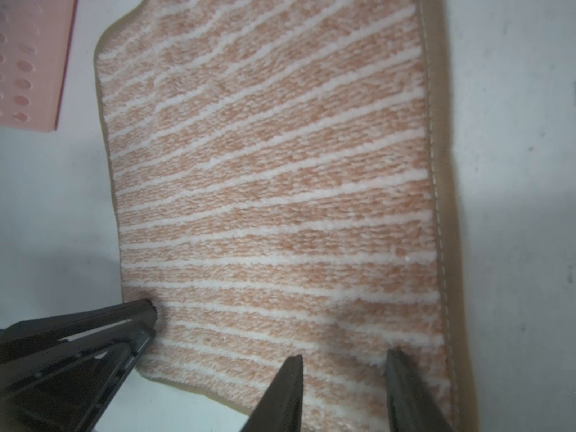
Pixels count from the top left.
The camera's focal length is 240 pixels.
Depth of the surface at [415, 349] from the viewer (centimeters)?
8.2 cm
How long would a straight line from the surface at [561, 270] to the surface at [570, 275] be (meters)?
0.002 m
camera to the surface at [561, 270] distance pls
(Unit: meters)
0.061 m
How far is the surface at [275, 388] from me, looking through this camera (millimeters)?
71 mm
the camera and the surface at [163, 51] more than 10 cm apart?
Yes
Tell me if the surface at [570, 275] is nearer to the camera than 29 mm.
No
